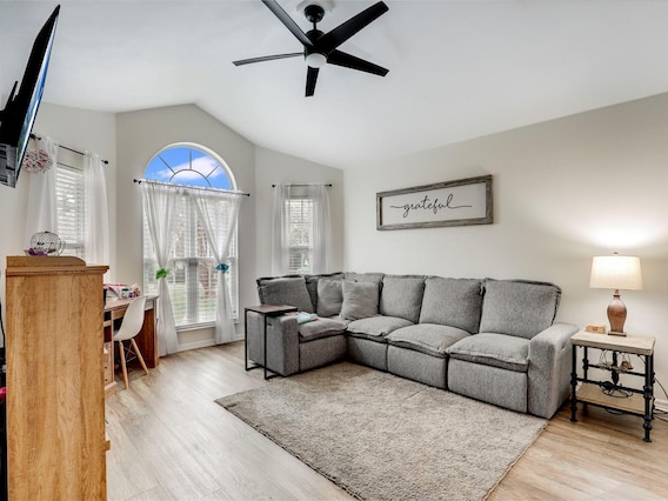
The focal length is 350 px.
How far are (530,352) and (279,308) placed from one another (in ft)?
7.59

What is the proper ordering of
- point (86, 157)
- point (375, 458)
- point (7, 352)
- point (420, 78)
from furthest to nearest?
point (86, 157)
point (420, 78)
point (375, 458)
point (7, 352)

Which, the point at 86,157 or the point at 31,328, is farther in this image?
the point at 86,157

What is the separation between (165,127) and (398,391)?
4070 mm

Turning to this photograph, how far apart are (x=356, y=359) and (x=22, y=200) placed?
354cm

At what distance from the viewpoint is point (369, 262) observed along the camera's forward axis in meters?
5.07

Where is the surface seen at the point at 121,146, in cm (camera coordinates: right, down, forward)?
(-244, -120, 415)

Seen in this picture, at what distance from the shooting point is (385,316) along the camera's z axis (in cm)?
421

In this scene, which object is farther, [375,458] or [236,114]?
[236,114]

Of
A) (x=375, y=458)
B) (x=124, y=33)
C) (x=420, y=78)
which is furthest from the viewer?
(x=420, y=78)

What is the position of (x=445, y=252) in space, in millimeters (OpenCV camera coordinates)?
(1331, 22, 4192)

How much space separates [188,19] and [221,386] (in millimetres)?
3080

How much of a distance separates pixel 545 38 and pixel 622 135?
120cm

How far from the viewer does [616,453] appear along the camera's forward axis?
2205 mm

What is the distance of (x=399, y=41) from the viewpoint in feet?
9.06

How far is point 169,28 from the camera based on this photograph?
2648 millimetres

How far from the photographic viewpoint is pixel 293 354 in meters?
3.60

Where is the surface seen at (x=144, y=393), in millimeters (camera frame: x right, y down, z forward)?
(-1718, 1295, 3253)

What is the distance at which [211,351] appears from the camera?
15.1 feet

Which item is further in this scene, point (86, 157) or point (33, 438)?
point (86, 157)

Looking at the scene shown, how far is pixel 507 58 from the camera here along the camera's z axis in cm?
269

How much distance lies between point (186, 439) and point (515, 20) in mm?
3635

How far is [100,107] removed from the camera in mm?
3869
